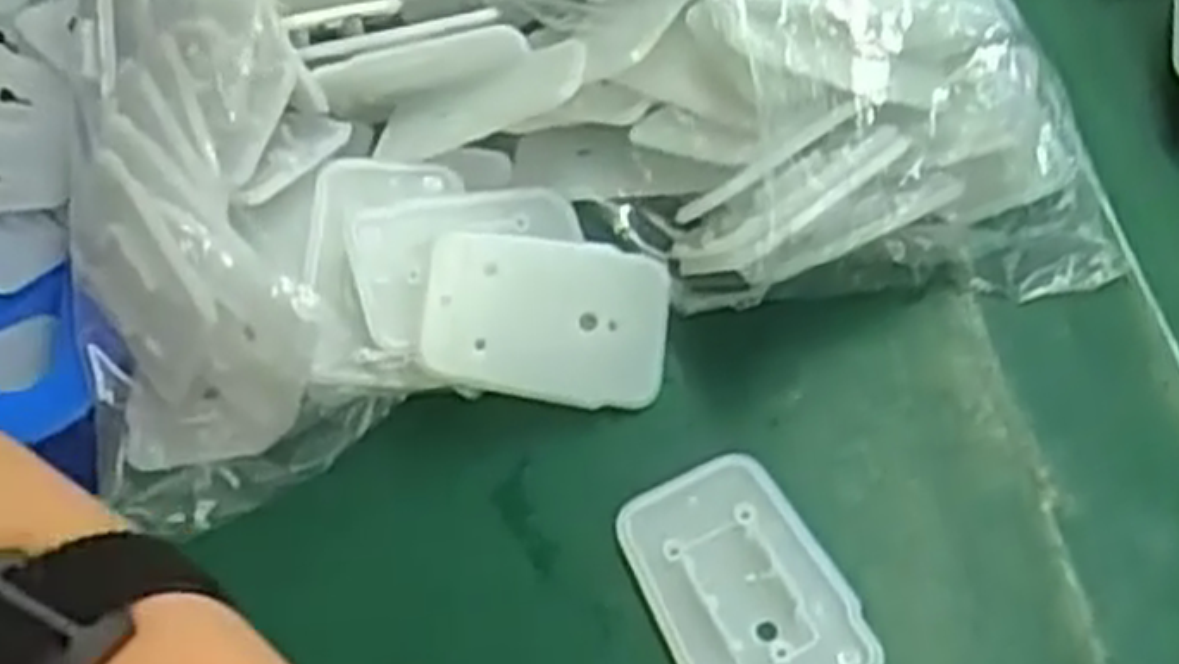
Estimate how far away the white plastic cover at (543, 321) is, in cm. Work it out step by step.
Edges: (419, 324), (667, 324)
Actual span ≈ 6.8 cm
Apparent span = 667 − 419 = 248 px
Focal length ≈ 1330 px
Depth = focal length × actual span / apparent span = 1330 × 6.8 / 248 = 36.5 cm
